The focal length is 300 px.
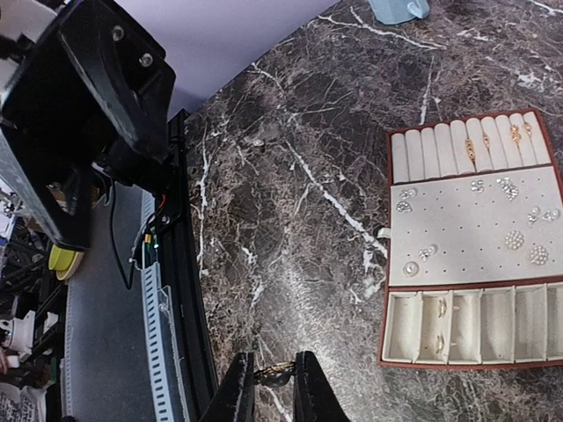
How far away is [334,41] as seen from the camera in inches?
16.75

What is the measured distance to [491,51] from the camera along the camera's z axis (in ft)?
0.84

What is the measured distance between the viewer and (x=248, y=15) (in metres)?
0.49

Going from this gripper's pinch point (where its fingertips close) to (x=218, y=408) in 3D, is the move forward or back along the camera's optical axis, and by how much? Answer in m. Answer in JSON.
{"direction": "back", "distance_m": 0.032}

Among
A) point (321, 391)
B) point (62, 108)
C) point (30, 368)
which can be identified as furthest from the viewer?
point (30, 368)

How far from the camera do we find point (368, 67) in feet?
1.18

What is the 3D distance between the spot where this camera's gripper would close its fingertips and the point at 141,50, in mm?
144

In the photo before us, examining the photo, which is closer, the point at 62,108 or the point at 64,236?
the point at 64,236

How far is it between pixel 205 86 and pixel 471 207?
1.827ft

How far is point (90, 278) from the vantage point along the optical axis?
1.908 ft

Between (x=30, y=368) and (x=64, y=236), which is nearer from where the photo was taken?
(x=64, y=236)

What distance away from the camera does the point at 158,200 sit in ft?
1.65

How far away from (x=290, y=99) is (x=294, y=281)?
0.872 feet

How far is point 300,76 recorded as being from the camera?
1.429ft

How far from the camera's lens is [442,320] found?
19.0cm

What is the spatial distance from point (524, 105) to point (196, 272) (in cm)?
43.4

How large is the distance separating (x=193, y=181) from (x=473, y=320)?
43.2cm

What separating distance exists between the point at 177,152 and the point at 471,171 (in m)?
0.48

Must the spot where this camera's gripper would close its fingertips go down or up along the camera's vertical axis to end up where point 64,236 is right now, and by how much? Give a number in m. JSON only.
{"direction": "up", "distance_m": 0.043}

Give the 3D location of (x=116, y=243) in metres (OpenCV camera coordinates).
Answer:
(-0.320, 0.066, 0.558)

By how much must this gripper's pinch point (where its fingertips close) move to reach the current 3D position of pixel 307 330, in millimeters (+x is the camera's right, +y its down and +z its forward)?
(31, 58, 172)

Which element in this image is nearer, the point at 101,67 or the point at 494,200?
the point at 101,67

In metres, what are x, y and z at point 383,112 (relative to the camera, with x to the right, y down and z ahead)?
(0.126, -0.114, 0.318)

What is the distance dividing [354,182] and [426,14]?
27.0cm

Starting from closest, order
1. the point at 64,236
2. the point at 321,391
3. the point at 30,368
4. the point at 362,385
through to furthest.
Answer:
1. the point at 321,391
2. the point at 64,236
3. the point at 362,385
4. the point at 30,368

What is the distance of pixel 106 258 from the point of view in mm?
562

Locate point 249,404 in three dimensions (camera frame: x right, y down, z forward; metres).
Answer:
(-0.006, 0.047, 0.064)
